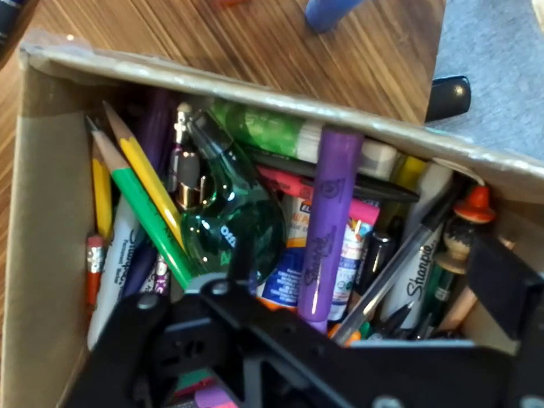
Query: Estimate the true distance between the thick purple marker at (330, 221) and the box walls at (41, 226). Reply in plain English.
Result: Straight-line distance, the thick purple marker at (330, 221) to the box walls at (41, 226): 11.4 cm.
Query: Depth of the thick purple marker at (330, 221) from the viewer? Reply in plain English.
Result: Along the camera's viewing axis, the thick purple marker at (330, 221) is 18.1 cm out.
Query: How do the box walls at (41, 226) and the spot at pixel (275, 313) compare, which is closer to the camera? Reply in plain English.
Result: Between the box walls at (41, 226) and the spot at pixel (275, 313), the lens is nearest to the spot at pixel (275, 313).
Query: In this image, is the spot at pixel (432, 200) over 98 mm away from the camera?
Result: yes
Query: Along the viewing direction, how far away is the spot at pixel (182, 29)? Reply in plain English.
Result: The camera is separated from the spot at pixel (182, 29) by 22.5 cm.
